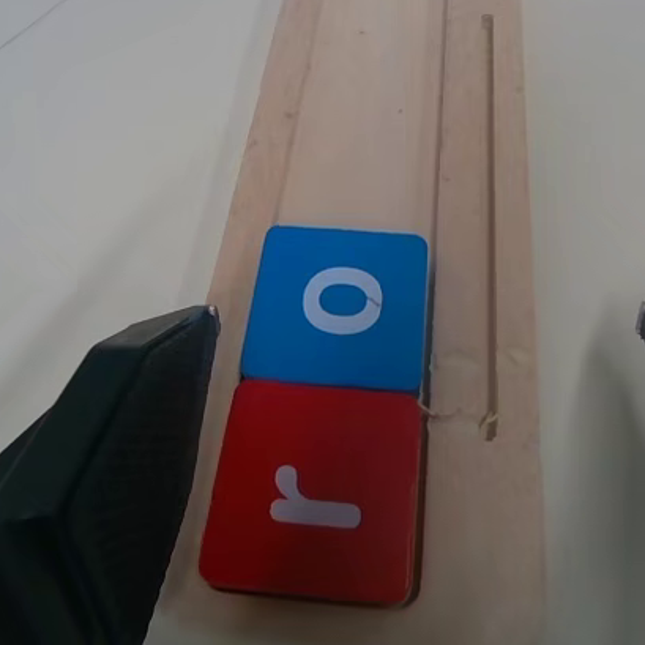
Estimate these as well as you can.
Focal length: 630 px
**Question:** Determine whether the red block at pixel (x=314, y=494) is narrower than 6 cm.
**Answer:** Yes.

